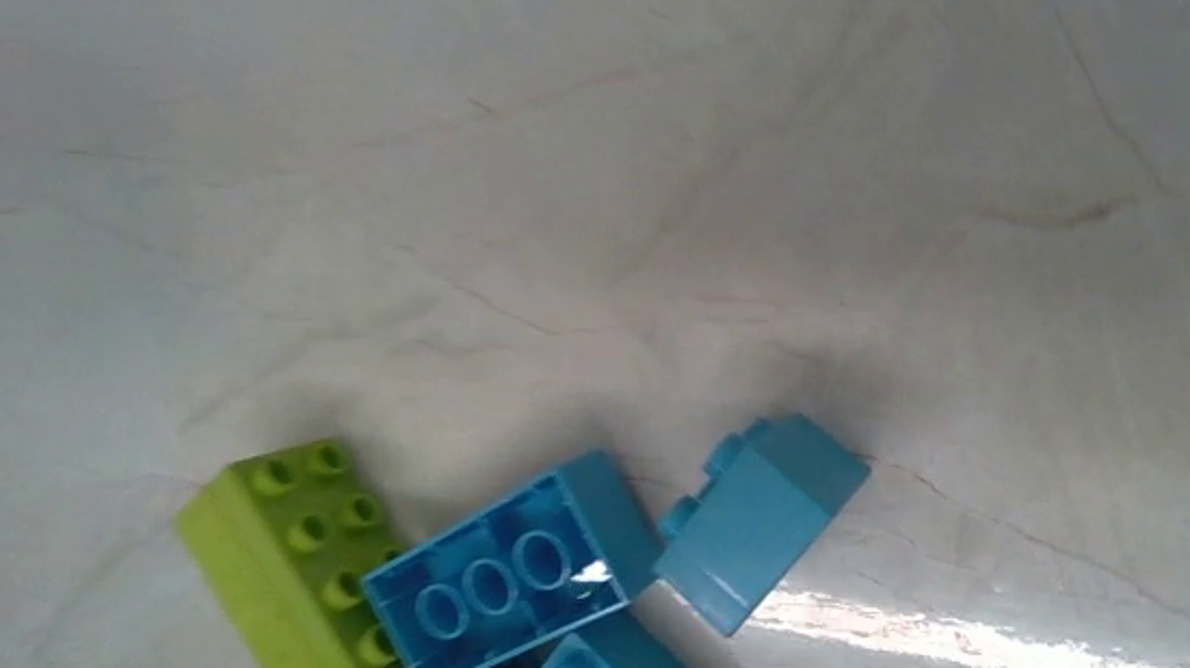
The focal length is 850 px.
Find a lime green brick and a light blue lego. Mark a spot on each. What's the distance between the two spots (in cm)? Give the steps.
Lime green brick: at (286, 532), depth ≈ 20.0 cm
Light blue lego: at (559, 554), depth ≈ 18.4 cm
Difference in the image plane ≈ 6.7 cm
Depth difference = 20.0 − 18.4 = 1.6 cm
Straight-line distance = √(difference in the image plane² + depth difference²) = √(6.7² + 1.6²) = 6.9 cm
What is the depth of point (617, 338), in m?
0.19
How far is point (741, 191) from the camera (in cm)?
17.0
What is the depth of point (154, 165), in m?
0.24
